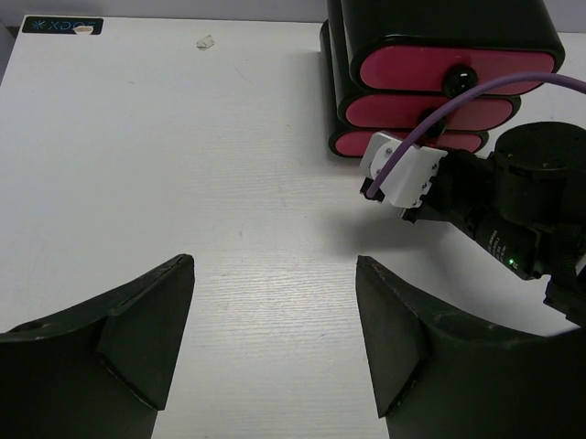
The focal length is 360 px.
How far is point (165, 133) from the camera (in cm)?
46.2
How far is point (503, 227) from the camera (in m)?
0.284
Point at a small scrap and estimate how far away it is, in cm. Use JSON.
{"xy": [204, 42], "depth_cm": 53.0}
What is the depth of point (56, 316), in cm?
8.2
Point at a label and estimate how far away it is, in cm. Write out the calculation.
Pixel: (62, 26)
Endpoints: (23, 24), (102, 26)
Apparent size = sqrt((102 - 23)^2 + (26 - 24)^2) = 79 px
Real size ≈ 11.2 cm
Depth = focal length * real size / apparent size = 360 * 11.2 / 79 = 51.0 cm
